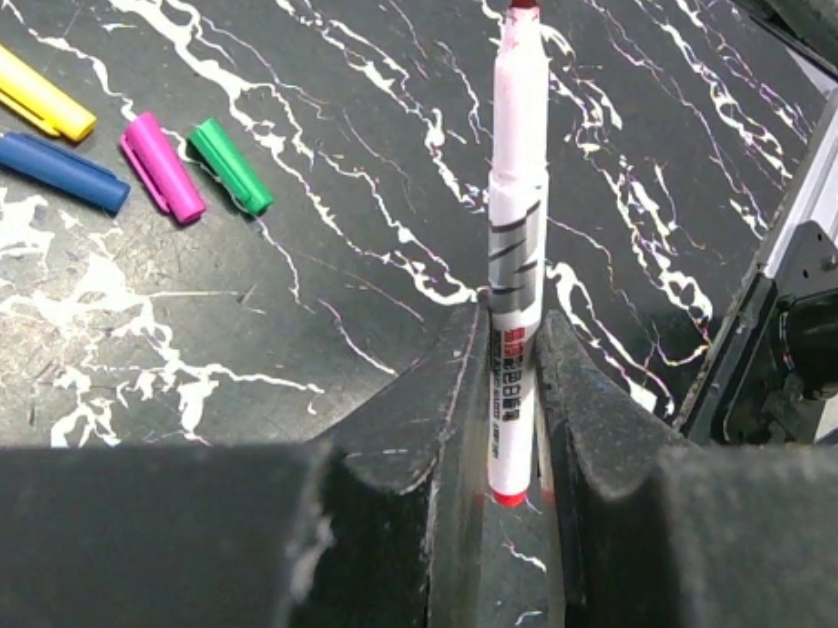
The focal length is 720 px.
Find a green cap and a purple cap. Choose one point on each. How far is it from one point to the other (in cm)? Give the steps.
Green cap: pixel (226, 166), depth ≈ 27.6 cm
Purple cap: pixel (161, 166), depth ≈ 26.2 cm
Difference in the image plane ≈ 1.9 cm
Depth difference = 27.6 - 26.2 = 1.4 cm
Distance = sqrt(difference in the image plane^2 + depth difference^2) = sqrt(1.9^2 + 1.4^2) = 2.4 cm
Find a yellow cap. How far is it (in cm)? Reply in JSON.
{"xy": [31, 91], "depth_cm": 24.4}
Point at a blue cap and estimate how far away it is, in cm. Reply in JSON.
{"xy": [55, 172], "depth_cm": 24.2}
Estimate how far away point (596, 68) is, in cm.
43.8
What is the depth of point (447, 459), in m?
0.078
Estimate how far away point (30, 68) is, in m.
0.247
